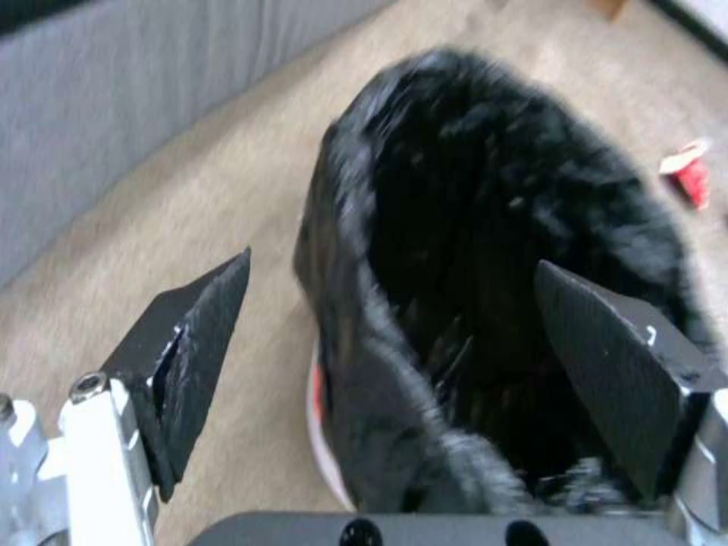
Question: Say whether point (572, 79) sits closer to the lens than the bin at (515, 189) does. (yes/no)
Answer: no

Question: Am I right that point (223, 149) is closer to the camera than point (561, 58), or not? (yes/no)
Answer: yes

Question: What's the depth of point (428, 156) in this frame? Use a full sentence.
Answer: The distance between the lens and point (428, 156) is 32.7 cm.

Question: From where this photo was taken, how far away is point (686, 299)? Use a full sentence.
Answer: The distance between the lens and point (686, 299) is 24.2 cm.

